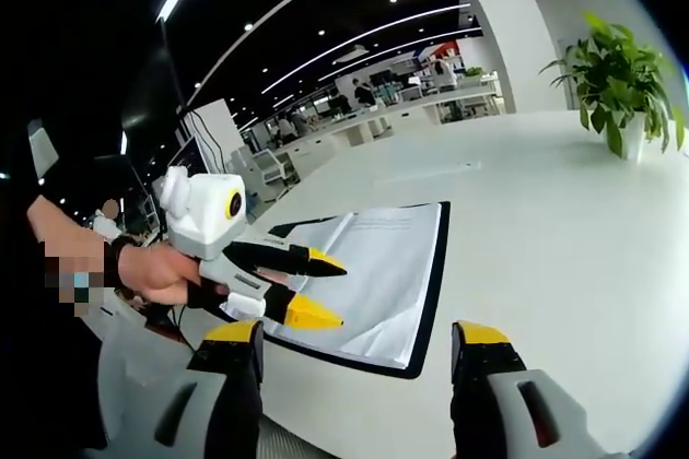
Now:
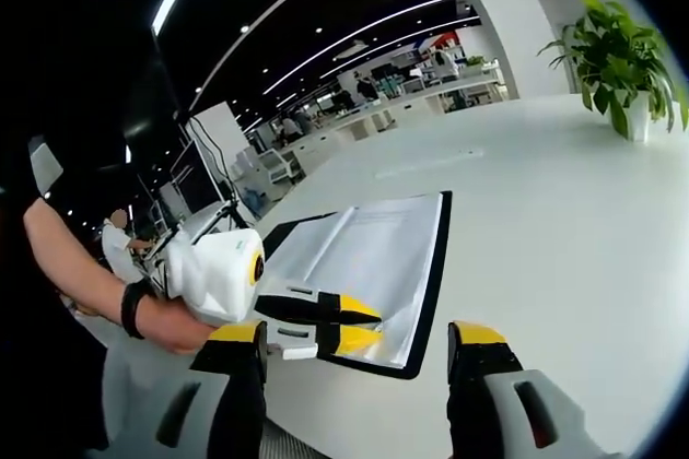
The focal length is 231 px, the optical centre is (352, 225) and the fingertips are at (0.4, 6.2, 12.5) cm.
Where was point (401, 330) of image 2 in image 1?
[403, 332]
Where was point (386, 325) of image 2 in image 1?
[387, 326]
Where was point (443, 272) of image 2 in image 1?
[442, 278]
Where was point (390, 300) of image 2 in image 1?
[391, 302]
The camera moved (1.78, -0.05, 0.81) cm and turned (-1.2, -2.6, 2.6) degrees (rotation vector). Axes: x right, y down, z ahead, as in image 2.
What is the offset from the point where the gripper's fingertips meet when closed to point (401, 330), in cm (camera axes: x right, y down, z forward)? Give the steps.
Same point in image 1: (403, 332)
Lens distortion: small
Corrected for the turn = (403, 332) rotated by (1.2, 2.6, -2.6) degrees = (418, 325)
Shift in x = 418 − 401 = 17 px
Pixels from centre = 418 − 352 = 66 px
Depth = (focal length × move right − pixels from centre × move ahead) ÷ shift = (231 × 1.78 − 66 × 0.81) ÷ 17 = (411.18 − 53.46) ÷ 17 = 357.72 ÷ 17 = 21.0 cm
Right of the camera ≈ 5.0 cm
Down from the camera ≈ 10.5 cm
From the fingertips = (right, down, depth) − fingertips = (5.0, 10.5, 21.0) − (0.4, 6.2, 12.5) = (4.6, 4.3, 8.5) cm
Is that point where the fingertips would close? no
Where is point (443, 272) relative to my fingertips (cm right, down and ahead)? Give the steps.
Same point in image 1: (442, 278)
Lens distortion: too large to triangulate
Depth ≈ 25.0 cm
Right of the camera ≈ 10.6 cm
Down from the camera ≈ 5.4 cm
From the fingertips = (right, down, depth) − fingertips = (10.6, 5.4, 25.0) − (0.4, 6.2, 12.5) = (10.2, -0.8, 12.5) cm
Is that point where the fingertips would close? no
